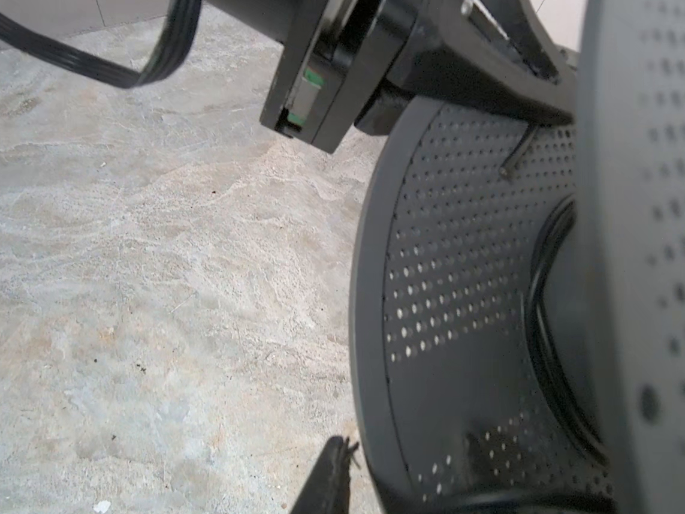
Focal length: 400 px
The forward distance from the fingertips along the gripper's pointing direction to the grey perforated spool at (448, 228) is 4 centimeters.
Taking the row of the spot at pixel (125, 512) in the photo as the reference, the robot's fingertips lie above it.
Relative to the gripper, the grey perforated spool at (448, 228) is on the right.
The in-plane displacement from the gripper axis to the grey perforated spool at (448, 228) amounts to 2 centimeters right and 3 centimeters up.
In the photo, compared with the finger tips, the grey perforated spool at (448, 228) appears higher.
